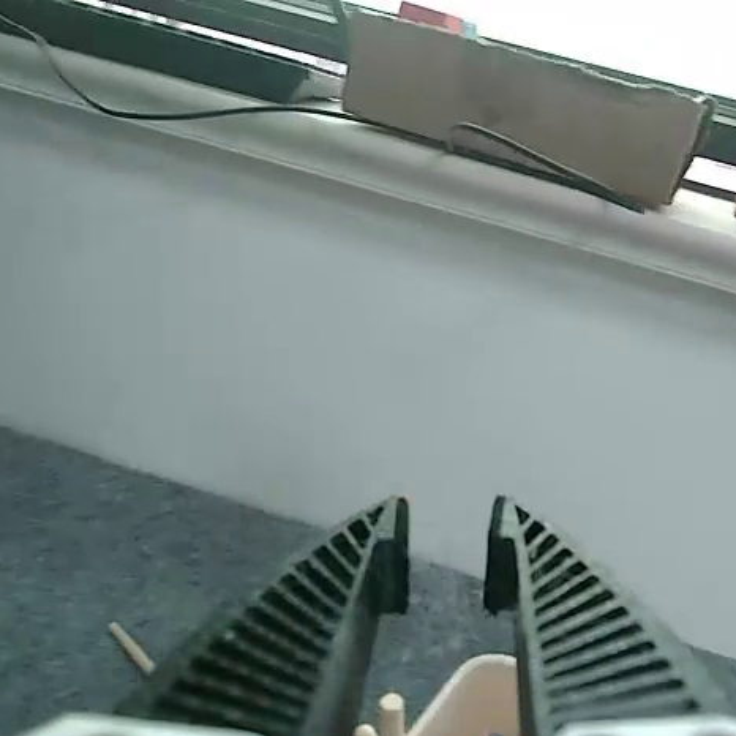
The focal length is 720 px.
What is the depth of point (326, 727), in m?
0.083
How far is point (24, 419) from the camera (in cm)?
53.6
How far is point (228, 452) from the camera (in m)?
0.514
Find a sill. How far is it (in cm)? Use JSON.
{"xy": [690, 240], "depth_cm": 35.1}
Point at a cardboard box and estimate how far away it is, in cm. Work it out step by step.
Location: (417, 78)
Edges: (349, 66), (691, 155)
Span in the image = sqrt((691 - 349)^2 + (155 - 66)^2) = 353 px
Physical span: about 17.1 cm
Depth = focal length * physical span / span in the image = 720 * 17.1 / 353 = 34.9 cm
